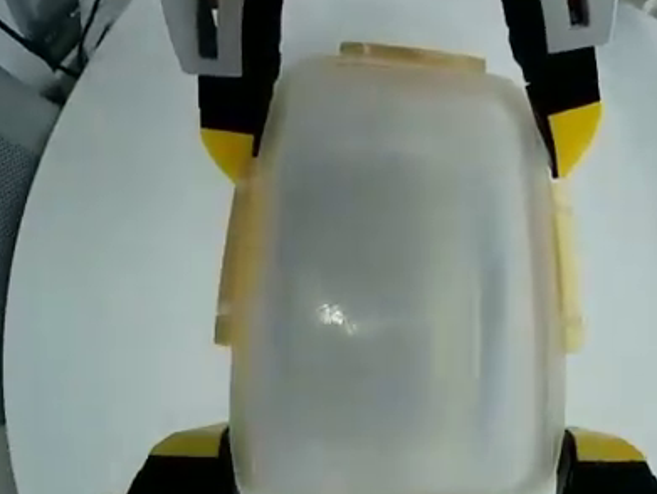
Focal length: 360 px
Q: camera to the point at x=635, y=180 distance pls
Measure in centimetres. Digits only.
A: 19.3
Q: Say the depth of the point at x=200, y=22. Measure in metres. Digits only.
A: 0.084
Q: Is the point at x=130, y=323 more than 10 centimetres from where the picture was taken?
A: yes
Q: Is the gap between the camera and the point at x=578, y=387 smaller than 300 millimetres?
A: yes
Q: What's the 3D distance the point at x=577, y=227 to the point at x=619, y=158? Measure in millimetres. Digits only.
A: 88
